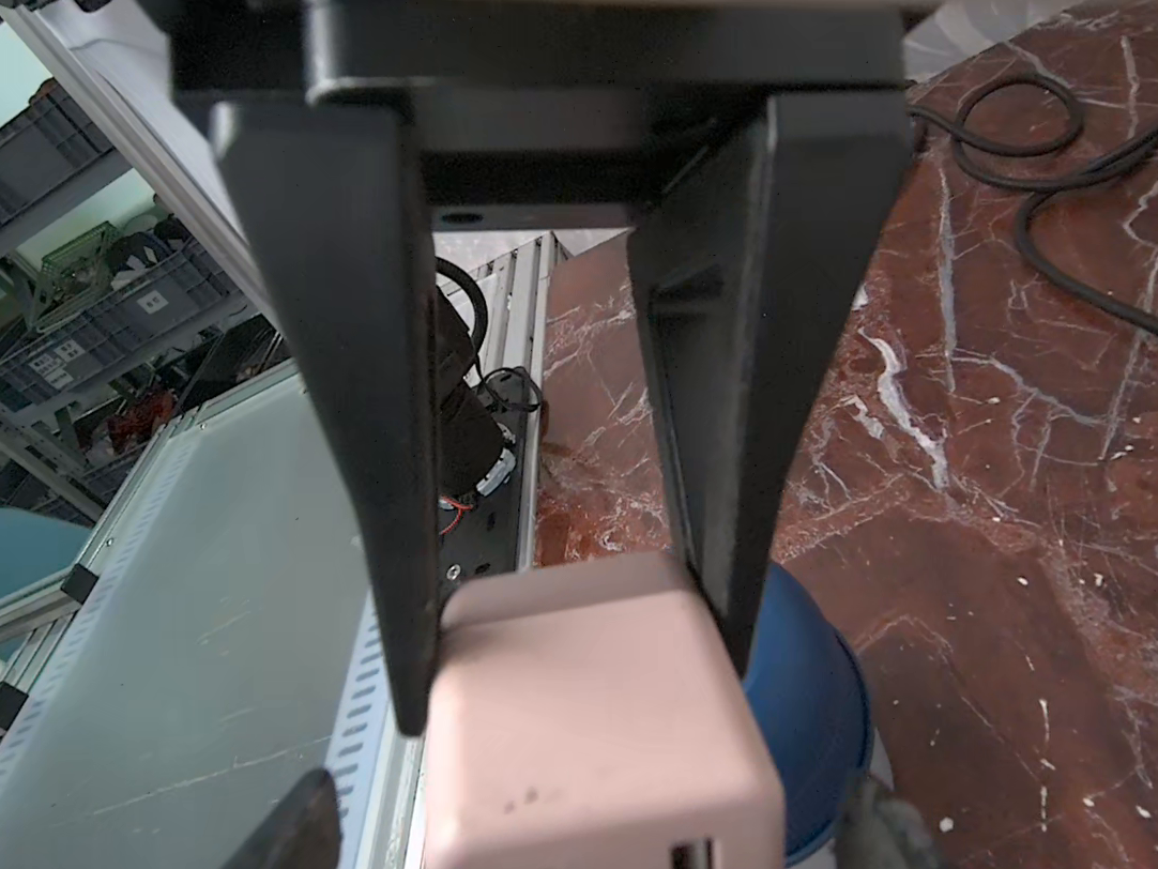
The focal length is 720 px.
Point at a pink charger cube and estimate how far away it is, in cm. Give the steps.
Location: (578, 742)
Edges: (425, 810), (758, 727)
Size in the image = sqrt((758 - 425)^2 + (810 - 727)^2) = 343 px
Real size: about 3.9 cm
Distance from the camera = focal length * real size / size in the image = 720 * 3.9 / 343 = 8.2 cm
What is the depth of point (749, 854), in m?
0.080
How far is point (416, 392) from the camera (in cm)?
8.6
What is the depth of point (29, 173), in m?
1.999
